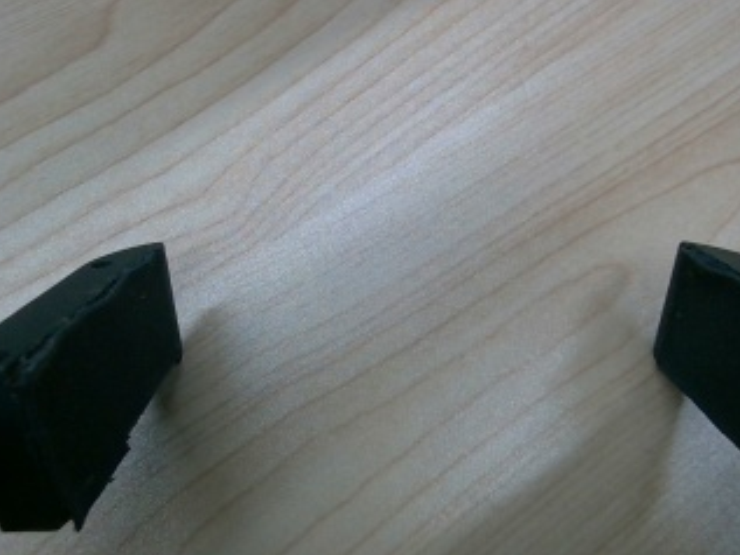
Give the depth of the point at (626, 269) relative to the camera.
10.4 cm.

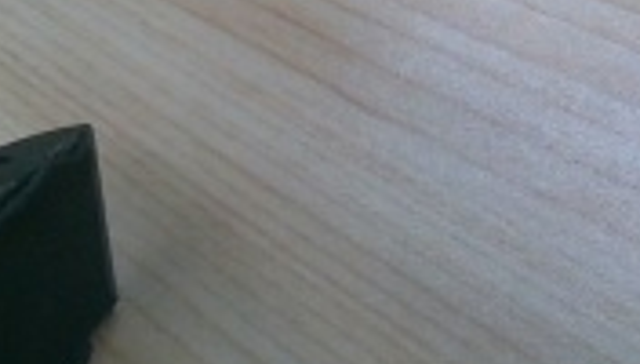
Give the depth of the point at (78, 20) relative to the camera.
11.7 cm.

